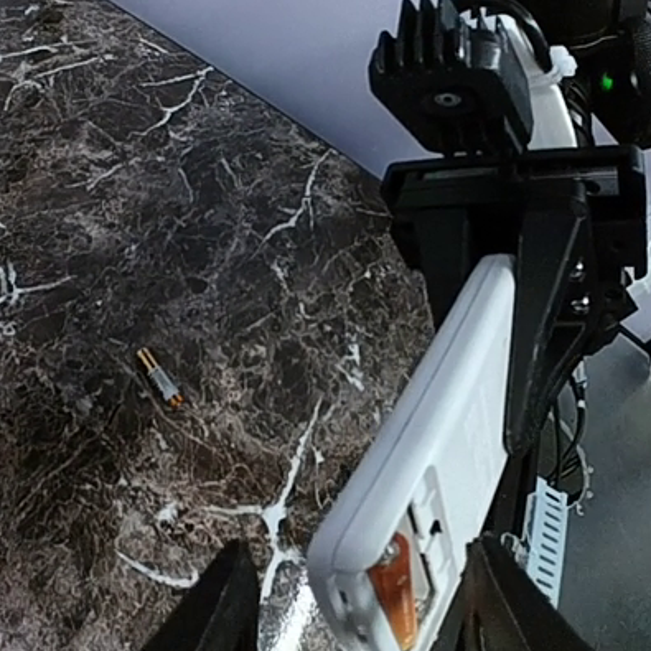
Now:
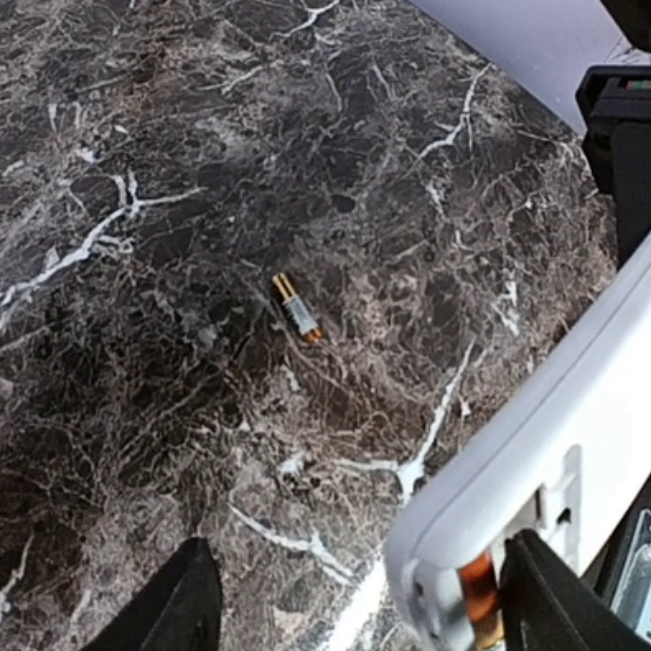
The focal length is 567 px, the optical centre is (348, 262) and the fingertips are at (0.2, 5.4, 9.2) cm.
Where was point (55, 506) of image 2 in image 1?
out of view
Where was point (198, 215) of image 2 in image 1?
[70, 300]
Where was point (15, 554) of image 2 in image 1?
out of view
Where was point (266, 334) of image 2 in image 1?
[135, 401]
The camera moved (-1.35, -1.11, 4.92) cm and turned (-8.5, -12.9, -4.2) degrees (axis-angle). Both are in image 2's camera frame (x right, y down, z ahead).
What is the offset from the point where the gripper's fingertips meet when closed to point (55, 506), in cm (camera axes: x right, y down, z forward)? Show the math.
In image 1: out of view, so can't triangulate
Depth by eye ~ 21.9 cm
Right of the camera ~ -13.5 cm
Down from the camera ~ 11.2 cm
From the fingertips = (right, down, depth) - fingertips = (-13.5, 11.2, 21.9) - (0.2, 5.4, 9.2) = (-13.7, 5.8, 12.7) cm
If I closed now, would that point be between the fingertips? no
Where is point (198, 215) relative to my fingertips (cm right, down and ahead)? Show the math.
In image 1: (70, 300)
Lens distortion: too large to triangulate
Depth by eye ~ 32.8 cm
Right of the camera ~ -8.9 cm
Down from the camera ~ -2.8 cm
From the fingertips = (right, down, depth) - fingertips = (-8.9, -2.8, 32.8) - (0.2, 5.4, 9.2) = (-9.1, -8.2, 23.6) cm
If I closed now, would that point be between the fingertips? no
